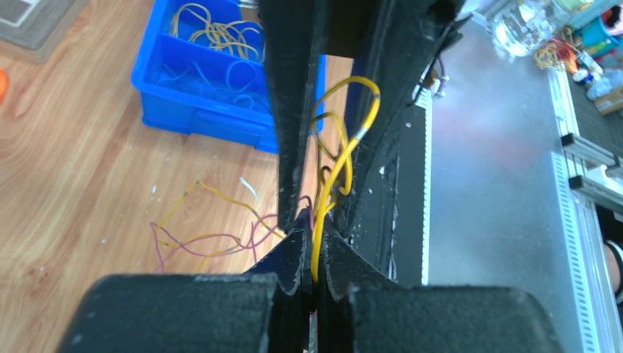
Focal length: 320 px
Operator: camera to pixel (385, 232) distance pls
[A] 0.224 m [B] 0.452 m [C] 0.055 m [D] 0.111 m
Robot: B
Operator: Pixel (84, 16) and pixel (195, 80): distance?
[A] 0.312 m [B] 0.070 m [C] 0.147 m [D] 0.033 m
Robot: C
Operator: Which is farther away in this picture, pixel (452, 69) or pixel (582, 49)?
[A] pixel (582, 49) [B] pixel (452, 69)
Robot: A
